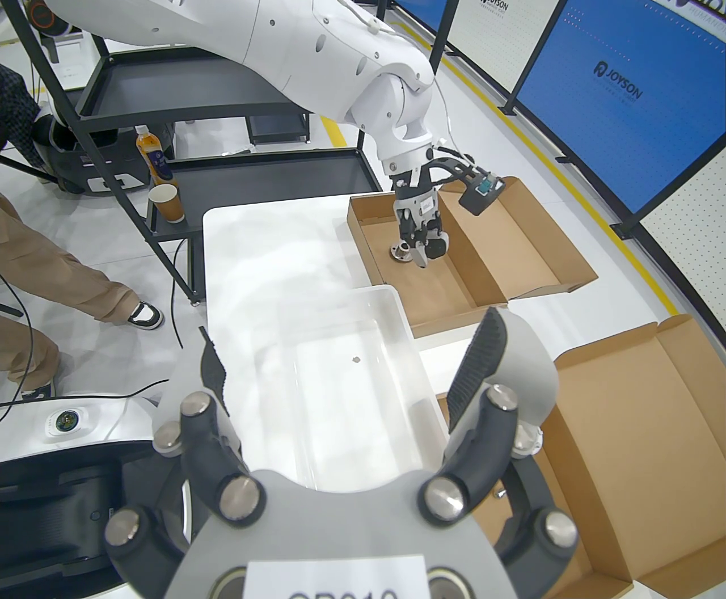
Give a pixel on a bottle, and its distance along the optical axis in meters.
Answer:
(152, 156), 0.726 meters

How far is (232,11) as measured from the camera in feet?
0.753

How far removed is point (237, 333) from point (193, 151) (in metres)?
1.516

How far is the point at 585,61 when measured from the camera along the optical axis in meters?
1.504

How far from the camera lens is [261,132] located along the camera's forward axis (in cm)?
152.1

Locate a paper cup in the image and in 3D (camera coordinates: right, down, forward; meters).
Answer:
(168,203), at (-0.497, -0.244, 0.707)

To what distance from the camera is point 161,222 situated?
763mm

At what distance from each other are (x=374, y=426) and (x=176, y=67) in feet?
3.221

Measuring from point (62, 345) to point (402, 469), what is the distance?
1.196 meters

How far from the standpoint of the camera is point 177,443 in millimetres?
74

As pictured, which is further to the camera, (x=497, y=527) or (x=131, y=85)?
(x=131, y=85)

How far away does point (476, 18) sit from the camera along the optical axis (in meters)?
2.072

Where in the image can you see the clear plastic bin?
(391, 295)

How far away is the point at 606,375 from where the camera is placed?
397mm

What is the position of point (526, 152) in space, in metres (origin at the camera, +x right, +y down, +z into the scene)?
(1.183, -0.990, 1.814)

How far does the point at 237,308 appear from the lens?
1.564ft

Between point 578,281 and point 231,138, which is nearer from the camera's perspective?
point 578,281

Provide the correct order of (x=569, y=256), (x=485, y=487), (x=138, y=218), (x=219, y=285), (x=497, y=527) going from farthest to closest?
1. (x=138, y=218)
2. (x=569, y=256)
3. (x=219, y=285)
4. (x=497, y=527)
5. (x=485, y=487)

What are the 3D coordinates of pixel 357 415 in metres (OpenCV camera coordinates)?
(0.002, 0.187, 0.424)

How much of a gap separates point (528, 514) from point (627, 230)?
2.199m
